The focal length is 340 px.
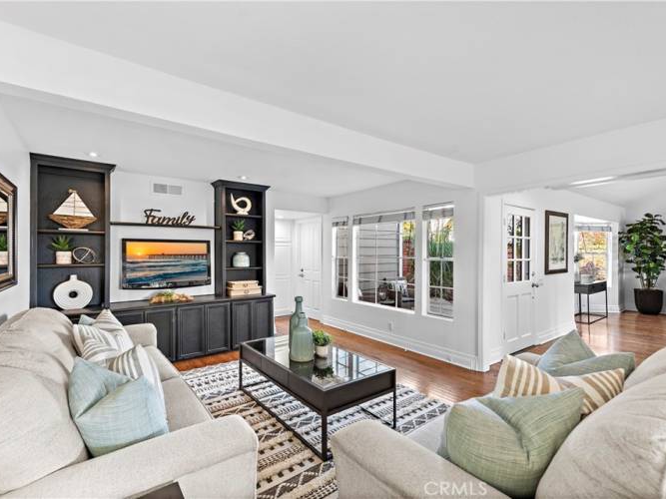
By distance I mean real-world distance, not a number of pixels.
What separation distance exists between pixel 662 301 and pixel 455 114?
7692mm

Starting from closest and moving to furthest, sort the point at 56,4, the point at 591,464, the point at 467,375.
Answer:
the point at 591,464 < the point at 56,4 < the point at 467,375

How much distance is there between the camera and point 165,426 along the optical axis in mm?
1322

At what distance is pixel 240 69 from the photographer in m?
1.84

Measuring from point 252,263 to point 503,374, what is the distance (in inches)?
162

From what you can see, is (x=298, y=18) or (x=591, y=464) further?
(x=298, y=18)

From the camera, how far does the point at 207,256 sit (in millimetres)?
4585

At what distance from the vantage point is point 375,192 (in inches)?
204

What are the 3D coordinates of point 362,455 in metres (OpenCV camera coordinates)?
(0.10, 0.72, 1.20)

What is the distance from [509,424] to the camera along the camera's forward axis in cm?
107

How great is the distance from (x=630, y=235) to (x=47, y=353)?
9.46m

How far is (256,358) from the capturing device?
286 centimetres

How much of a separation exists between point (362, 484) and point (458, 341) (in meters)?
3.24

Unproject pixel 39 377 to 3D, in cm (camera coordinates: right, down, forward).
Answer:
(-103, 45, 112)

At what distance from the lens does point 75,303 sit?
3.44 m

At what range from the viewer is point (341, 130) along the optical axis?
8.97ft

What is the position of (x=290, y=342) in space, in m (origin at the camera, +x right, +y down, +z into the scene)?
(-0.34, 0.72, 2.63)

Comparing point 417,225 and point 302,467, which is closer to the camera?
point 302,467

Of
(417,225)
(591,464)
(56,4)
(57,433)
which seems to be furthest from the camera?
(417,225)

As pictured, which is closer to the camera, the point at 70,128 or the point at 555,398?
the point at 555,398

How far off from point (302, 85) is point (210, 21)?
68 cm

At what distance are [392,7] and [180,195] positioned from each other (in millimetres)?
3792

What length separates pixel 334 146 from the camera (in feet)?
8.83
